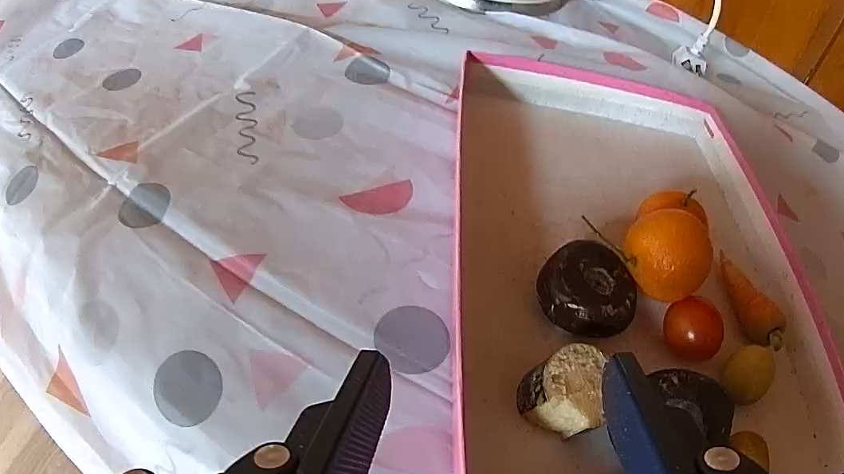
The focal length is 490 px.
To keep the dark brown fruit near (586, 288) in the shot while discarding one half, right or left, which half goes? Left.
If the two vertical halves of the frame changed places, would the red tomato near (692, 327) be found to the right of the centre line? No.
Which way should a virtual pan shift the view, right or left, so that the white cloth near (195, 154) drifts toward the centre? Left.
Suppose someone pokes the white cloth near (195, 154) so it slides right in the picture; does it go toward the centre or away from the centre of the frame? Toward the centre.
